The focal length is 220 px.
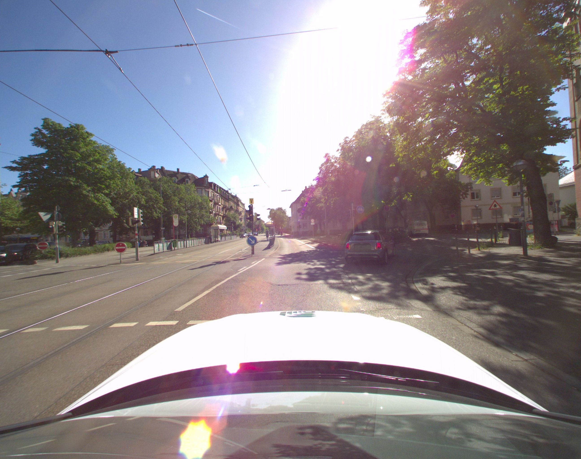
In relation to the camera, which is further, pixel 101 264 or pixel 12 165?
pixel 12 165

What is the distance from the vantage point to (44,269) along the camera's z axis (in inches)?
482

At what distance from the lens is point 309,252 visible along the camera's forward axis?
48.0 feet

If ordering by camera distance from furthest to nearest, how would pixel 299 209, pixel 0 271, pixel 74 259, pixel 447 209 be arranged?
pixel 299 209 → pixel 447 209 → pixel 74 259 → pixel 0 271

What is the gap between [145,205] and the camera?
3030 cm

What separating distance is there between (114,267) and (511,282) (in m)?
15.5

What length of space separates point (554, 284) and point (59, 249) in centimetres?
2624

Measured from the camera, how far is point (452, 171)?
105 ft

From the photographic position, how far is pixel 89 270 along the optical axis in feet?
34.7

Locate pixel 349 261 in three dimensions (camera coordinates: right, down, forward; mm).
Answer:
(2367, 1411, 9449)

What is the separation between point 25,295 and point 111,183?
22.0 meters

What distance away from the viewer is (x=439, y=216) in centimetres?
4105

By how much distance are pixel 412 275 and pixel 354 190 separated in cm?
1917

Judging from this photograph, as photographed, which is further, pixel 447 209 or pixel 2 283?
pixel 447 209

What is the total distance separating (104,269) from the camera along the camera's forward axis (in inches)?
415

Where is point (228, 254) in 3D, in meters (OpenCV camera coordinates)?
(-4.63, 1.82, 15.13)

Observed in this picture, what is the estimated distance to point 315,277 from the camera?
6968 mm

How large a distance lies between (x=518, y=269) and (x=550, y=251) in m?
4.86

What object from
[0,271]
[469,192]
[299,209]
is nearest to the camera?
[0,271]

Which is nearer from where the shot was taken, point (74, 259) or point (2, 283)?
point (2, 283)

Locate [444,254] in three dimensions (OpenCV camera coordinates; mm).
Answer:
(7421, 1308, 10779)

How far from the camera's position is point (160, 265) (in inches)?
437

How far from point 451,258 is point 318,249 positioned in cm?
917
